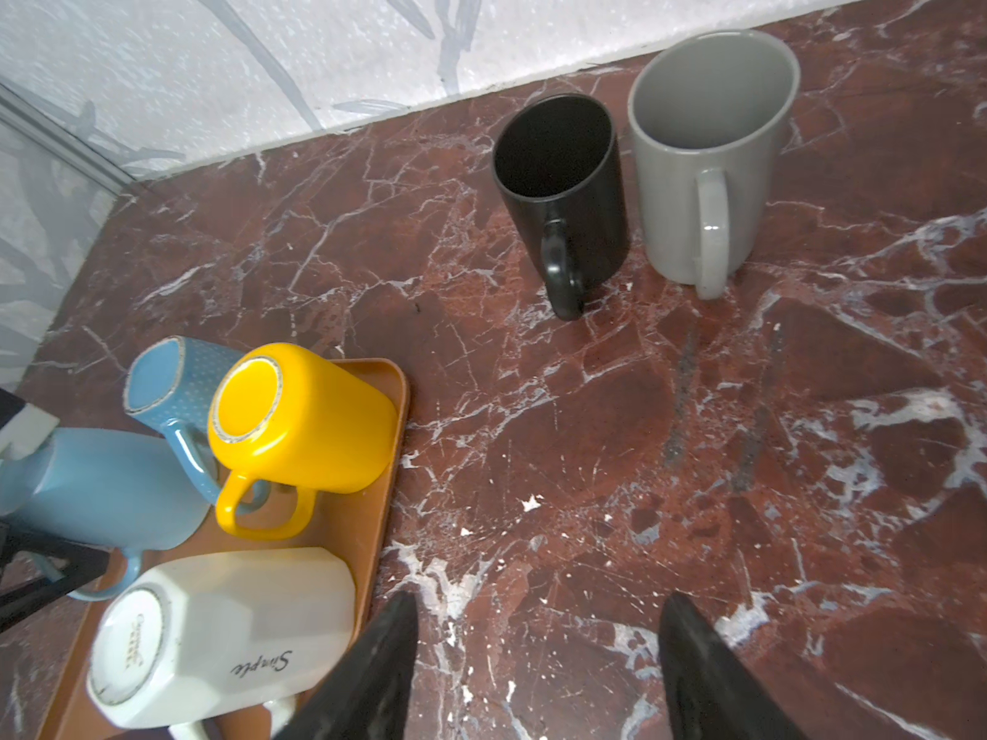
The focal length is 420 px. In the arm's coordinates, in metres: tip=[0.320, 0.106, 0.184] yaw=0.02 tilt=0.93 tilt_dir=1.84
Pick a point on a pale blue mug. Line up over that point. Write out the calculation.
Pale blue mug: pixel (99, 491)
Going straight down, the gripper lands at: (622, 587)
Gap right in the picture ~ -0.350 m
Gap up in the picture ~ 0.061 m
Picture right, in the arm's axes = (cos(yaw), sin(yaw)) = (cos(0.02), sin(0.02)) = (1.000, 0.020)
Picture up, in the arm's axes = (-sin(yaw), cos(yaw)) = (-0.020, 1.000)
Move = gap right * picture right + gap up * picture up = -0.350 * (1.000, 0.020) + 0.061 * (-0.020, 1.000) = (-0.351, 0.054) m
New position = tip + move = (0.320, 0.106) + (-0.351, 0.054) = (-0.031, 0.160) m
Length of the move = sqrt((-0.351)**2 + 0.054**2) = 0.355 m
Already lined up (within 0.02 m)? 0.355 >= 0.02, so no
